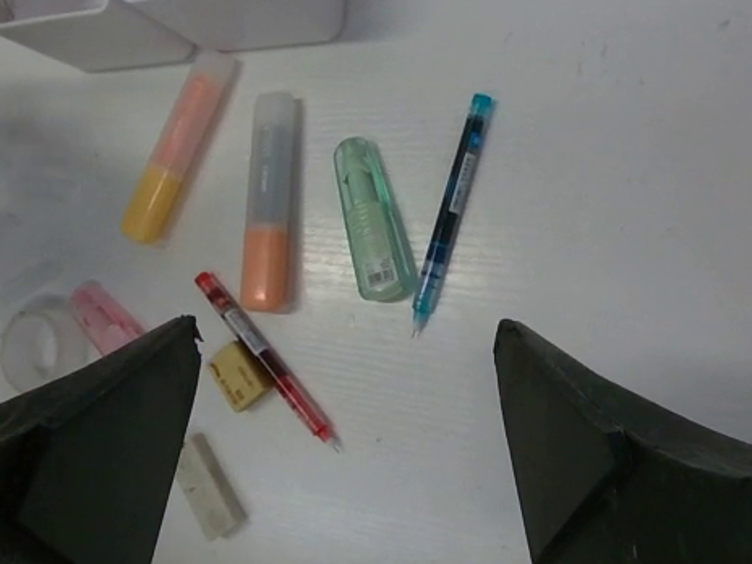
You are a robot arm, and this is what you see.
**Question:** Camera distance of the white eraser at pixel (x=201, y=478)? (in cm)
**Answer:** Estimated at 33.8cm.

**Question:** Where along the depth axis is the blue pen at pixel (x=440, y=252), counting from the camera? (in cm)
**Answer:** Somewhere near 30.9cm.

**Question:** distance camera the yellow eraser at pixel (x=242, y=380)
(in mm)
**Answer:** 333mm or so.

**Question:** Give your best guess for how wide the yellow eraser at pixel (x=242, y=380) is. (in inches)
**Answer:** About 1.3in across.

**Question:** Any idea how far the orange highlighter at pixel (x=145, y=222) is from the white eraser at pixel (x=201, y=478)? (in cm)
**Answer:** Close to 14.4cm.

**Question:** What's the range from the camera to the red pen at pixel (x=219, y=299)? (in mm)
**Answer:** 347mm or so.

